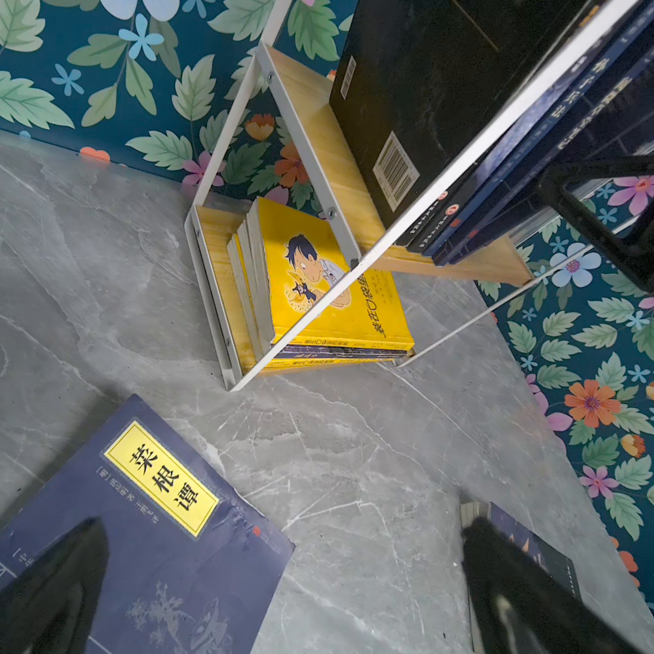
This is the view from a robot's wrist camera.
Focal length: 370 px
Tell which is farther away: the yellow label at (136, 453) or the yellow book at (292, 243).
The yellow book is more distant.
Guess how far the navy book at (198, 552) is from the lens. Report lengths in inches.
Approximately 10.9 inches.
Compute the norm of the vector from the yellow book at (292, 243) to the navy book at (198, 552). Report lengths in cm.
It comes to 27.9 centimetres.
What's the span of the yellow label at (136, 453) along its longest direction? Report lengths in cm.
around 9.1 centimetres
